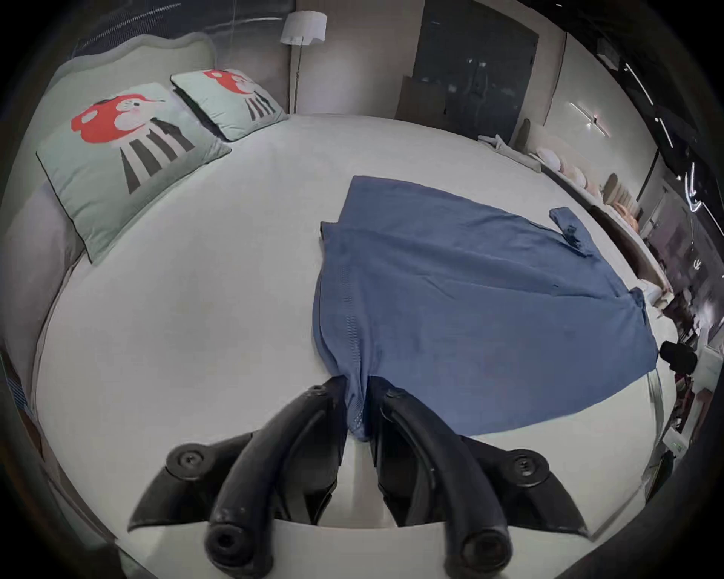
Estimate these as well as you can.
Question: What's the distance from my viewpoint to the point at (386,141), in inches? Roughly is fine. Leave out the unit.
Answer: 20

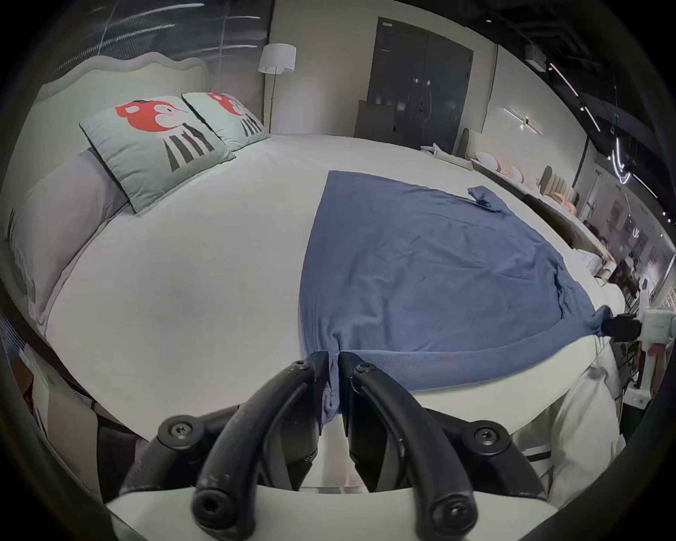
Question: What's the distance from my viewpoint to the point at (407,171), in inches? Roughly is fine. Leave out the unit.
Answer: 23

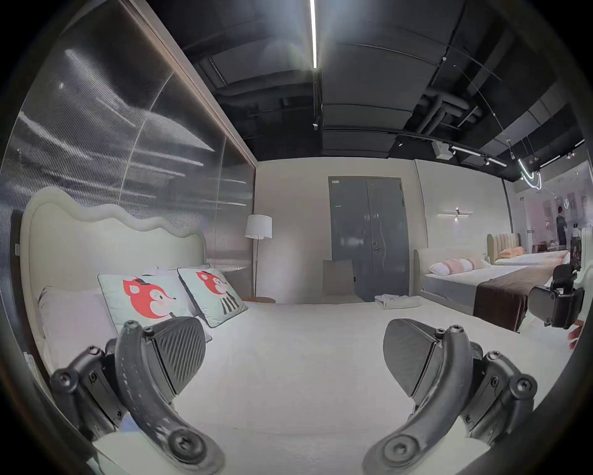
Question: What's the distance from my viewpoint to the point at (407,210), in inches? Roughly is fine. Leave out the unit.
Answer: 112

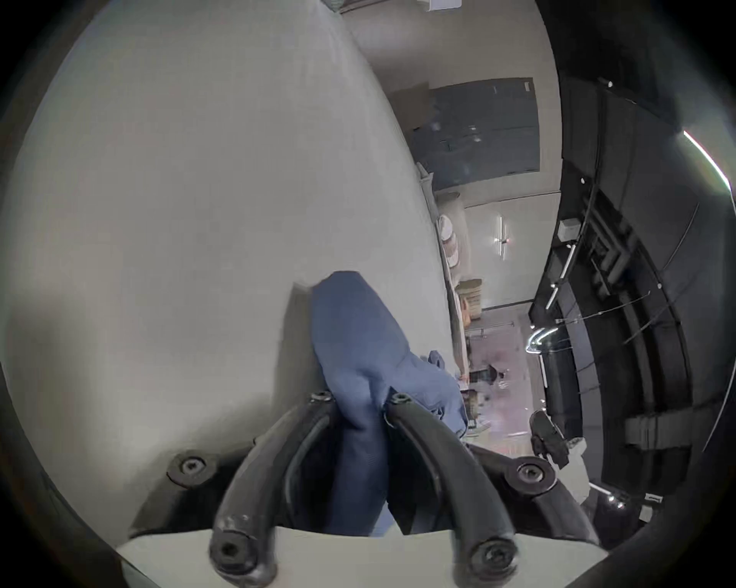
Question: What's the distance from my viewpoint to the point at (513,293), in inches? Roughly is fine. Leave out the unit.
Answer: 192

